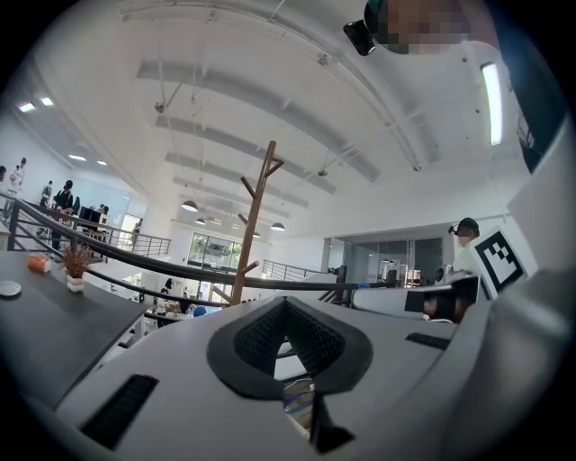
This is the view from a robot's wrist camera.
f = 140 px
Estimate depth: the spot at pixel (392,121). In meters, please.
1.502 m
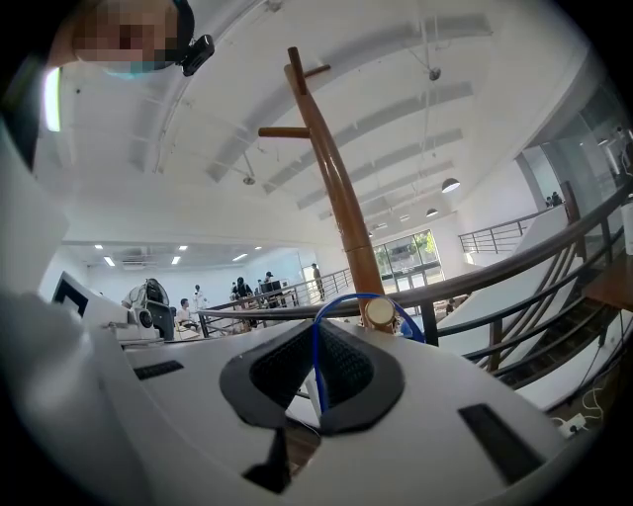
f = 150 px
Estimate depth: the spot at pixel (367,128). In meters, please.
2.562 m
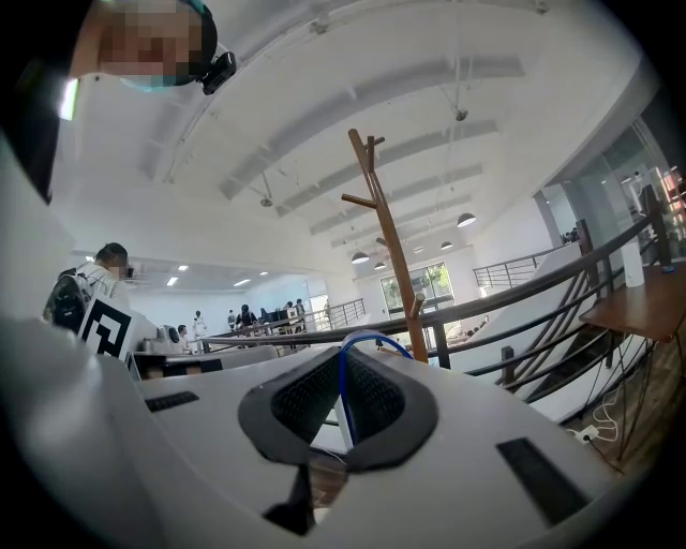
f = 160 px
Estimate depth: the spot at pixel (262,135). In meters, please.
1.858 m
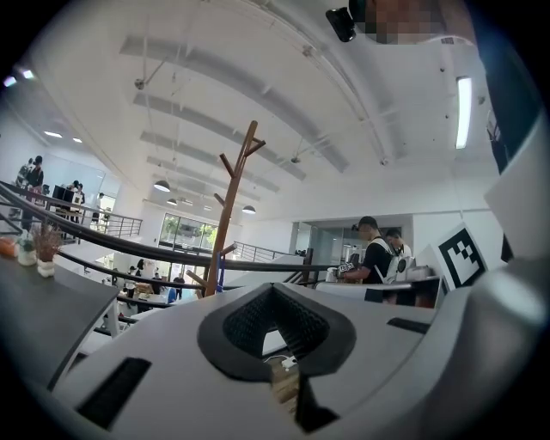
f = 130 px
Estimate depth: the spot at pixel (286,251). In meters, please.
5.003 m
